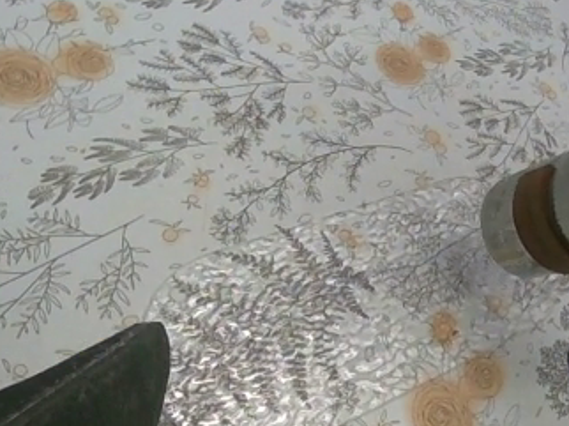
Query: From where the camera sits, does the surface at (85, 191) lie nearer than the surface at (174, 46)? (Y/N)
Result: Y
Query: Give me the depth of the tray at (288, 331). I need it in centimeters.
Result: 39.3
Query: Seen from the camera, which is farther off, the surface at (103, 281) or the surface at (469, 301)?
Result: surface at (469, 301)
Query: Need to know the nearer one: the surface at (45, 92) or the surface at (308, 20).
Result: surface at (45, 92)
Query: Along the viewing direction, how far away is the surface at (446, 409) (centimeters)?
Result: 39.7
